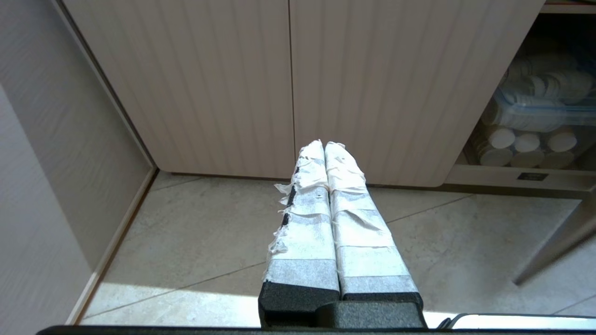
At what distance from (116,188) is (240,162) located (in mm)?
339

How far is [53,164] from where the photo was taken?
24.38 inches

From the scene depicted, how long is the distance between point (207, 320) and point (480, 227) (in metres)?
0.756

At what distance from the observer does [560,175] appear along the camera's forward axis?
82.7cm

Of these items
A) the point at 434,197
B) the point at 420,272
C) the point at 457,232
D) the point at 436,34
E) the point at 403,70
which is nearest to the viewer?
the point at 436,34

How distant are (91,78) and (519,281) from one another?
3.689 feet

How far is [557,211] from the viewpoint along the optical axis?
87.2 cm

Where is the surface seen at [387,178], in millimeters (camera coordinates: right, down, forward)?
(251, 20, 874)

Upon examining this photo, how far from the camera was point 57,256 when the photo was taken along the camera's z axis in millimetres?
645

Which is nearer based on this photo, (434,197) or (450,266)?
(450,266)

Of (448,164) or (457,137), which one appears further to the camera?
(448,164)

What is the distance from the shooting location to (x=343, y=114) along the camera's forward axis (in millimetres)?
707

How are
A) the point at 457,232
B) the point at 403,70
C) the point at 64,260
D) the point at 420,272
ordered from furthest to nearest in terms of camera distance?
the point at 457,232
the point at 420,272
the point at 64,260
the point at 403,70

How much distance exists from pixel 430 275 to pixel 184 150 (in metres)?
0.735

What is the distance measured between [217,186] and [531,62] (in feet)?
3.222

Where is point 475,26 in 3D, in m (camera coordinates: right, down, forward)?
(0.305, -0.254, 0.527)

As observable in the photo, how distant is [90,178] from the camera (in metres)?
0.721

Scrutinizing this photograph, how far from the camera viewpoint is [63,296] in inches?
26.15

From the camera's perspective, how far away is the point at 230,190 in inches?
37.37

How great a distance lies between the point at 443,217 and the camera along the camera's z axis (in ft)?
2.862

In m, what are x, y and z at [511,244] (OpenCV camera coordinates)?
(0.567, 0.194, 0.812)

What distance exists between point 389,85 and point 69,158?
70.7 centimetres
